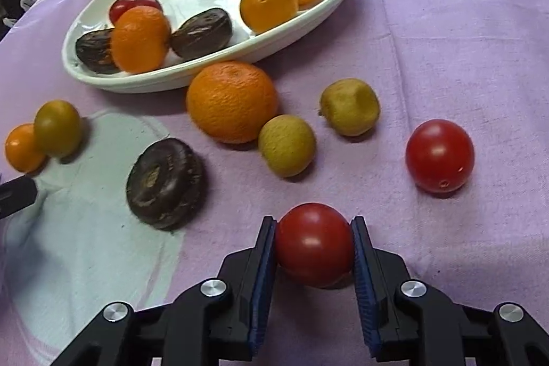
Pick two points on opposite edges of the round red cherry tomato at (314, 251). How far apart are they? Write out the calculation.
Real size ≈ 2.9 cm
Endpoints: (314, 202), (314, 287)
Apparent size = 287 - 202 = 85 px
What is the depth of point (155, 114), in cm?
18.5
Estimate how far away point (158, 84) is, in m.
0.165
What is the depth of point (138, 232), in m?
0.139
